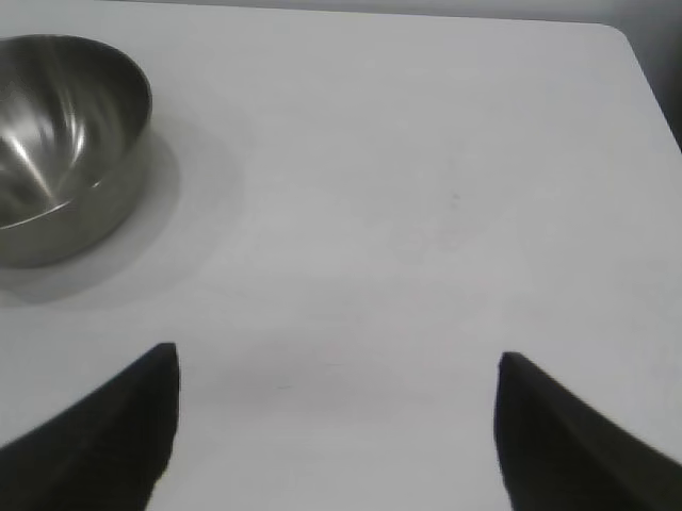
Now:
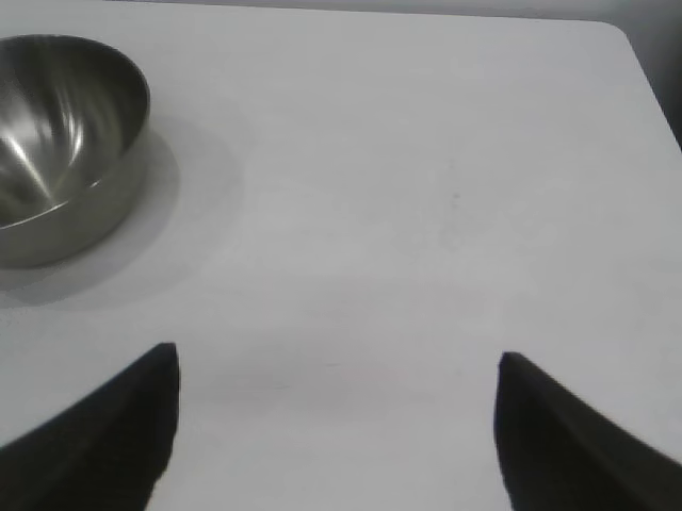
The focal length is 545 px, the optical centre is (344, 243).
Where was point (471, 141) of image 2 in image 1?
[472, 142]
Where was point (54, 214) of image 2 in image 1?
[57, 213]
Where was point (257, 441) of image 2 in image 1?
[257, 441]
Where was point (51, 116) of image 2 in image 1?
[53, 116]
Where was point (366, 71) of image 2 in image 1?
[367, 73]
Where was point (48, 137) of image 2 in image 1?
[50, 138]
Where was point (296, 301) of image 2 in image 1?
[297, 302]
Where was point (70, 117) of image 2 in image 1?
[72, 117]
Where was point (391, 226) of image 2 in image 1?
[392, 227]
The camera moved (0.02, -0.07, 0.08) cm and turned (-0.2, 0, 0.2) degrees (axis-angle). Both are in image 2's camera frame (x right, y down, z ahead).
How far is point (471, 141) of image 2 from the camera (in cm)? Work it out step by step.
In image 1: (472, 142)
Lens distortion: small
Corrected for the turn = (472, 142) rotated by (0.2, 0, -0.2) degrees = (472, 140)
Shift in x = 472 - 471 = 1 px, too small to triangulate
Depth ≈ 48.2 cm
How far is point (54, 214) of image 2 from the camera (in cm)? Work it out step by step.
In image 1: (57, 213)
Lens distortion: small
Corrected for the turn = (57, 213) rotated by (0.2, 0, -0.2) degrees = (57, 212)
Shift in x = 57 - 54 = 3 px, too small to triangulate
Depth ≈ 33.9 cm
